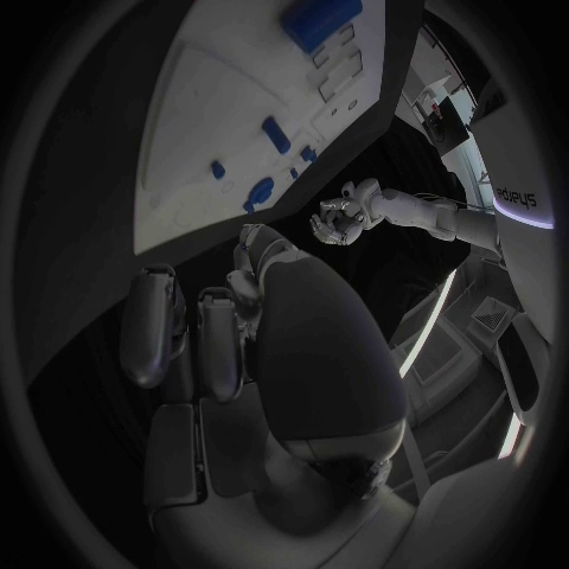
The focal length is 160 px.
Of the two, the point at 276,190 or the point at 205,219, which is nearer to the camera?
the point at 205,219

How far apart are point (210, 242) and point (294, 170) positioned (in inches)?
9.18

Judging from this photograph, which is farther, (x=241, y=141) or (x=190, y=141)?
(x=241, y=141)

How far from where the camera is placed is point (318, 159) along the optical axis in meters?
0.360

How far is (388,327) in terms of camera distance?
114.9 cm

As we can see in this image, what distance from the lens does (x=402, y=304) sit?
115.0cm

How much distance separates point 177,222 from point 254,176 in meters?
0.134

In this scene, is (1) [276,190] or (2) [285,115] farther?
(1) [276,190]

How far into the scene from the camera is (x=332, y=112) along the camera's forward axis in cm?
19.6

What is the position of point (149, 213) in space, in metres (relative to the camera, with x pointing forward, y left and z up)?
(0.137, 0.146, 0.063)

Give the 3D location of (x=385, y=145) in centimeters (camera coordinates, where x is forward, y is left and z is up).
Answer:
(97.8, -89.0, 94.3)

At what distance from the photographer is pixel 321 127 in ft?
0.749

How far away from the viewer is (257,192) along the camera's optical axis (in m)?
0.286

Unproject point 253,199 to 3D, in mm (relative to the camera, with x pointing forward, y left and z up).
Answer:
(296, 54, 134)

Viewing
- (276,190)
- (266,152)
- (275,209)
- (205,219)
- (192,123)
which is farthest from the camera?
(275,209)

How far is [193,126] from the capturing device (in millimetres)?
90

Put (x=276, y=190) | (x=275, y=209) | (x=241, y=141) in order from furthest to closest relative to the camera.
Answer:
1. (x=275, y=209)
2. (x=276, y=190)
3. (x=241, y=141)

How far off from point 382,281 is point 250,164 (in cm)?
116.5

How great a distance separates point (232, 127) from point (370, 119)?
0.420m

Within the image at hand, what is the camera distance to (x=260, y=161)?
8.22 inches

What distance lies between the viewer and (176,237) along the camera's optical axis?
0.727ft

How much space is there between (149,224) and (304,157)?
26.9cm

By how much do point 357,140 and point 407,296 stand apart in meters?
1.244
